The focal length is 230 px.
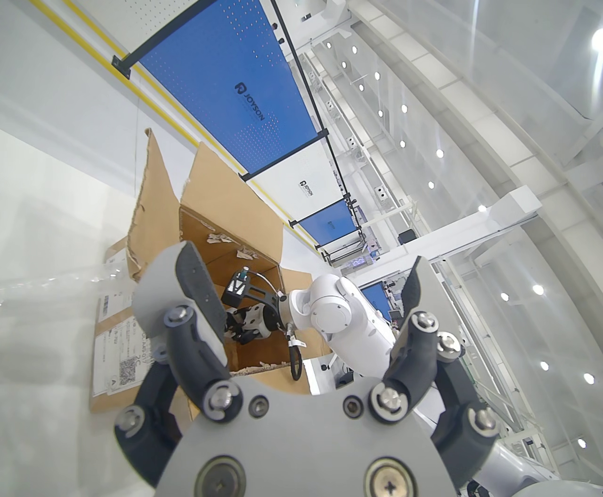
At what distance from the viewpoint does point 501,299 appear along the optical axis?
21.915 feet

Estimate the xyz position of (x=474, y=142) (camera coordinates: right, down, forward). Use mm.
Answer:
(4817, -3062, 6230)

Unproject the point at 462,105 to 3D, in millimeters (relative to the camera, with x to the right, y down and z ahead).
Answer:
(4534, -4175, 6252)

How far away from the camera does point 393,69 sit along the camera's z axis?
25.441 feet

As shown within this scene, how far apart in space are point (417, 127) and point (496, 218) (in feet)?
12.979

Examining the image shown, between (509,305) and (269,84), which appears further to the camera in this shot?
(509,305)

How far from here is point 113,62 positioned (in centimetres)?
139.1

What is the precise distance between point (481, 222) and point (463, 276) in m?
2.146

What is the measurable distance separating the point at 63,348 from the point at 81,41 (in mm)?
1975

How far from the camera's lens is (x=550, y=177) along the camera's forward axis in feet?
16.813

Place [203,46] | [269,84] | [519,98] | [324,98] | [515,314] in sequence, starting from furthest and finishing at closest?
[324,98], [515,314], [519,98], [269,84], [203,46]

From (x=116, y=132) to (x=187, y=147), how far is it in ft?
2.226

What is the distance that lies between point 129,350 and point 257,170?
8.729ft

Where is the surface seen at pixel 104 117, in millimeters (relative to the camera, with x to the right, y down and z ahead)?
(-1151, -743, 1197)

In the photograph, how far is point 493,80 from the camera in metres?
5.586

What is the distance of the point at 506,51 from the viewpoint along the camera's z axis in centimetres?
490.5

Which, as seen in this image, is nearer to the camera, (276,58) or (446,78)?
(276,58)

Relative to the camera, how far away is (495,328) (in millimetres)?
6636

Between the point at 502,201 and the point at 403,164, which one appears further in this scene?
the point at 403,164

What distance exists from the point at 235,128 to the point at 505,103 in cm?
744.9

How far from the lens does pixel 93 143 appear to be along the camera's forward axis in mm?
1071

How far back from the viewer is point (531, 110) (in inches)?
198.21

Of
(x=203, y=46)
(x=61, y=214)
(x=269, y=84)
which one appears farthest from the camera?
(x=269, y=84)
